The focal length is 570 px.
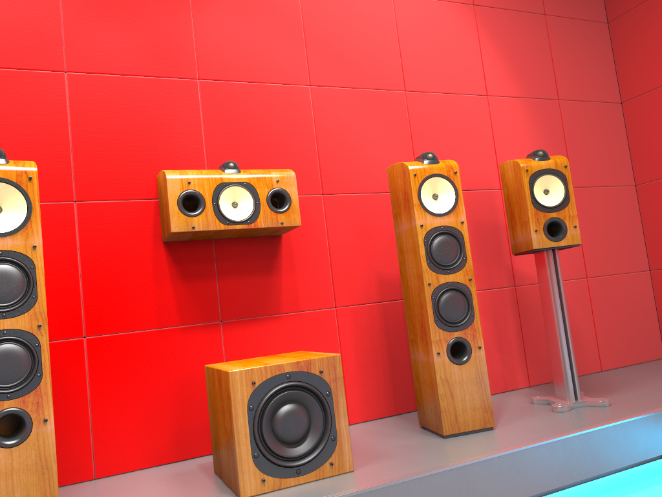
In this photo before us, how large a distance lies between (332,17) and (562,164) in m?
1.24

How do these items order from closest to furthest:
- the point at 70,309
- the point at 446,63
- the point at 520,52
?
the point at 70,309
the point at 446,63
the point at 520,52

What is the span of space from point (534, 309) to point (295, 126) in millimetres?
1514

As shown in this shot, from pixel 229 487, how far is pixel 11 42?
1755 mm

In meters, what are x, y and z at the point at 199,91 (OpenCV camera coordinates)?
(-0.54, -0.65, 2.37)

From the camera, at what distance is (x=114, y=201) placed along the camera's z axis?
2.18 m

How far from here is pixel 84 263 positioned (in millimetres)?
2106

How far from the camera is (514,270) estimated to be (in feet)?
9.53

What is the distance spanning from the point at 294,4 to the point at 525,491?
2.18 m

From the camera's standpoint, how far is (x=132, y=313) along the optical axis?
2.15m

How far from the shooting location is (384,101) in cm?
273

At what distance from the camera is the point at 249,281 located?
235cm

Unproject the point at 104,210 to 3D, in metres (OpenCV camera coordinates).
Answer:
(-0.85, -0.14, 2.16)

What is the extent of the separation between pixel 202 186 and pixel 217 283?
0.42 m

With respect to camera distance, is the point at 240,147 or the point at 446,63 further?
the point at 446,63

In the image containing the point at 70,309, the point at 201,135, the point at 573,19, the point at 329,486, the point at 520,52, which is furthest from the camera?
the point at 573,19

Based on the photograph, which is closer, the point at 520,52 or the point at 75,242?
the point at 75,242

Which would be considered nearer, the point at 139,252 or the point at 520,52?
the point at 139,252

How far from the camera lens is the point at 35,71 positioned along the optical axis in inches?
83.8

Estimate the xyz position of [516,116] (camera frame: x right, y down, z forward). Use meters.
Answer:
(0.99, -0.70, 3.05)

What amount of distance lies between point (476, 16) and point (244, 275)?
1.88m

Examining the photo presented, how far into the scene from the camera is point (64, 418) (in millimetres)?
2012

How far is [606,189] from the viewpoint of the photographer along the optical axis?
3.25 m
